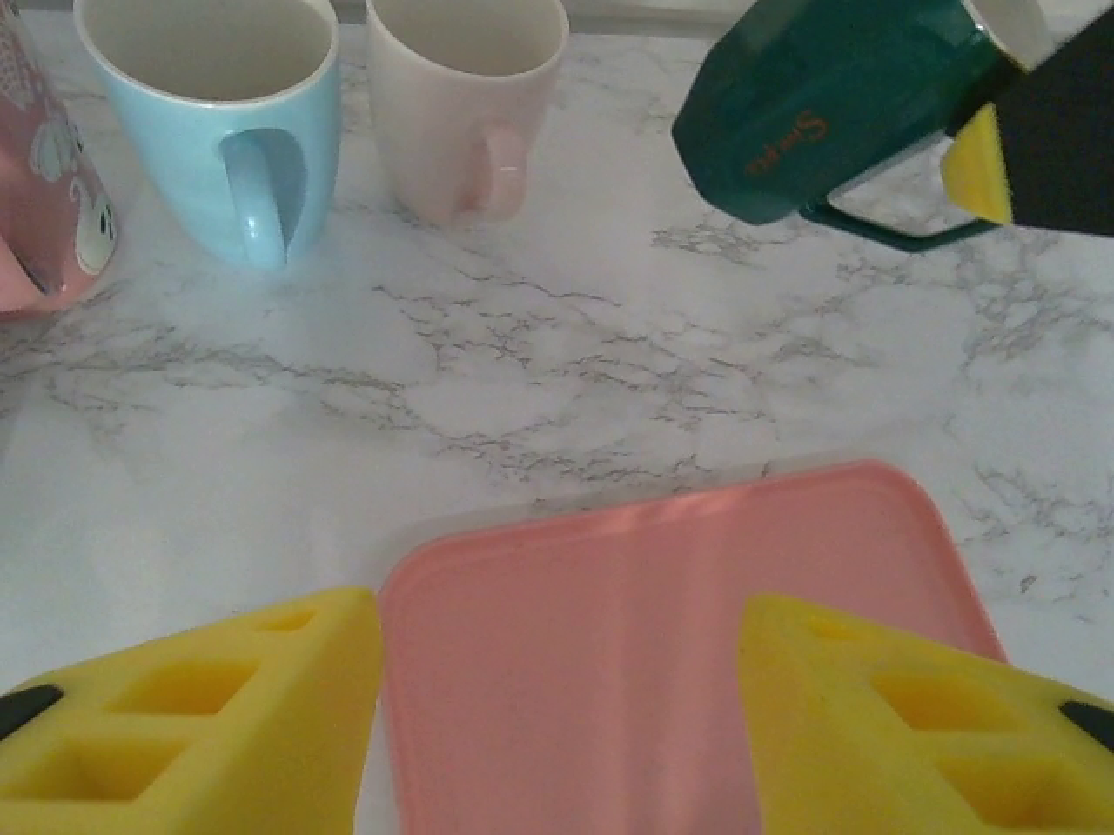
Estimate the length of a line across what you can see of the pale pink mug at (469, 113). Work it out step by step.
Physical span ≈ 7.4 cm
Endpoints: (371, 113), (545, 113)
Apparent span = 545 − 371 = 174 px
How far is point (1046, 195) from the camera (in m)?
0.19
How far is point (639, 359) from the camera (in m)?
0.34
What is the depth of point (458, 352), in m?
0.32
